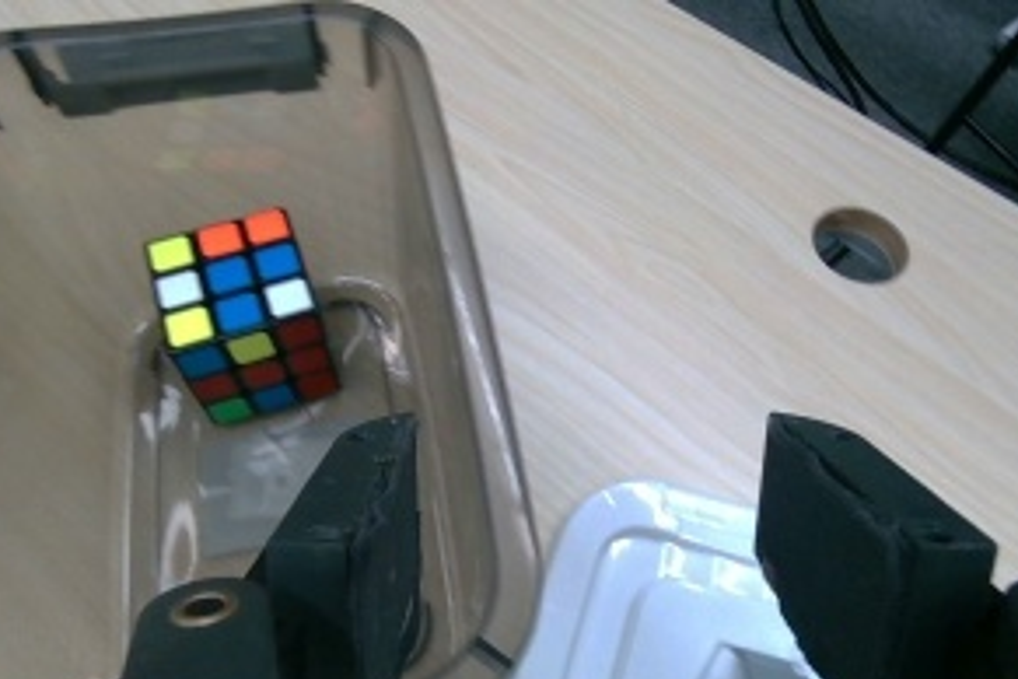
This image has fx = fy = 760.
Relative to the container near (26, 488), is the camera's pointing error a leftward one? no
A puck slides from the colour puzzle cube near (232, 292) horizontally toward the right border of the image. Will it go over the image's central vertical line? yes
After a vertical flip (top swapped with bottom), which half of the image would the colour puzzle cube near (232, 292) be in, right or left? left
